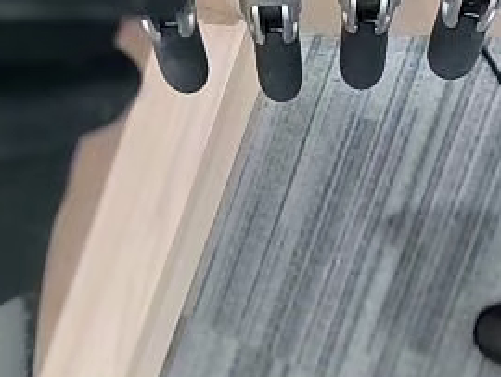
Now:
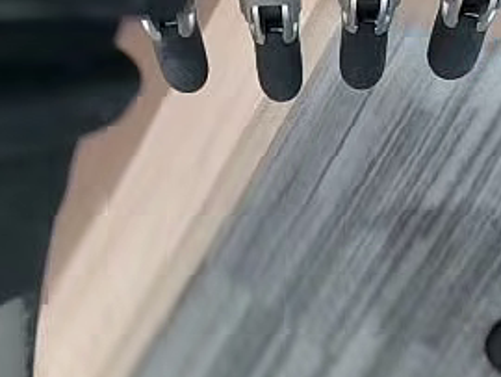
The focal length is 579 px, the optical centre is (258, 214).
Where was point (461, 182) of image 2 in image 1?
[417, 183]
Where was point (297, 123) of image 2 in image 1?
[249, 157]
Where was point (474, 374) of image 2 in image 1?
[469, 368]
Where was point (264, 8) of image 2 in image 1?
on the gripper
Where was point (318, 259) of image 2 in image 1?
[295, 287]
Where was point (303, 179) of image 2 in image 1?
[264, 211]
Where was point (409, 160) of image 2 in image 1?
[362, 171]
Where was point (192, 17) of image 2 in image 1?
on the gripper
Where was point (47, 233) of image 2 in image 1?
on the gripper
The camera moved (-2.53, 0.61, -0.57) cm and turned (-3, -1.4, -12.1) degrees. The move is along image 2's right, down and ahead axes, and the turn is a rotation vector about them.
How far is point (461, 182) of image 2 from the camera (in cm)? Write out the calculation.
Match in image 1: (417, 183)
Lens distortion: small
With the camera's turn undone = (417, 183) rotated by (3, 1.4, 12.1) degrees = (439, 188)
Parallax in x = 439 - 461 = -22 px
Pixels from centre = 439 - 258 = 181 px
Depth = (focal length × move right - pixels from centre × move ahead) / parallax = (579 × (-2.53) - 181 × (-0.57)) / (-22) = (-1464.87 - (-103.17)) / (-22) = -1361.7 / (-22) = 61.9 cm
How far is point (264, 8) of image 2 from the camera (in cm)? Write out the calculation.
Match in image 1: it moves with the camera, so can't triangulate
Depth ≈ 14.2 cm
